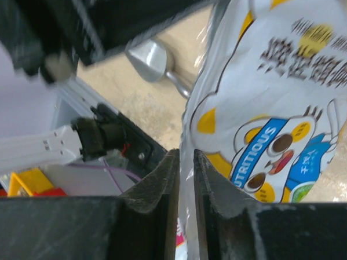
what depth is the bag at (x=285, y=97) at
Give it in meters. Round it.
=> 0.19 m.
lateral offset of the bag at (x=285, y=97) from the gripper fingers, in meters? Round it.
=> Right: 0.08 m.
